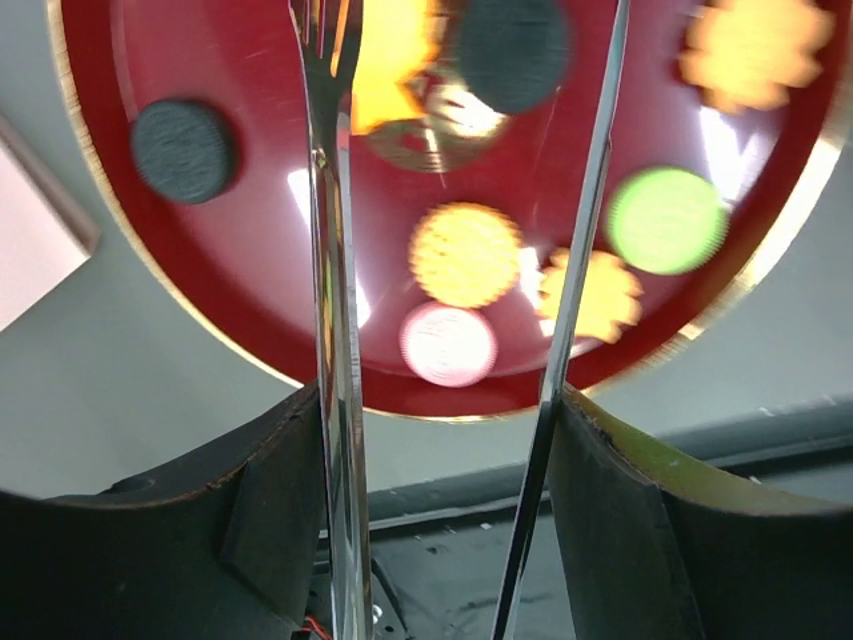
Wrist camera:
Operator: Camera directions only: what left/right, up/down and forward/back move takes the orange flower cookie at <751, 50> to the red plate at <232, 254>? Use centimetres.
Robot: Left 21 cm, down 6 cm and forward 8 cm.
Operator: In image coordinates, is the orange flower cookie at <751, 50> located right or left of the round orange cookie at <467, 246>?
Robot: Right.
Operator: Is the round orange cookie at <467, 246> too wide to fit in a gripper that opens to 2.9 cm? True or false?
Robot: True.
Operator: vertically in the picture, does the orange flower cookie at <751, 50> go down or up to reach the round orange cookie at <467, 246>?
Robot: Down.
